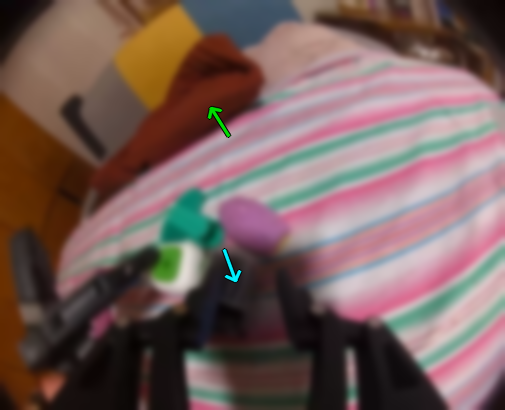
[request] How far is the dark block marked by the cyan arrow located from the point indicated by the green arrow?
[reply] roughly 9.3 inches
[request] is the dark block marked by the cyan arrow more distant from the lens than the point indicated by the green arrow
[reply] no
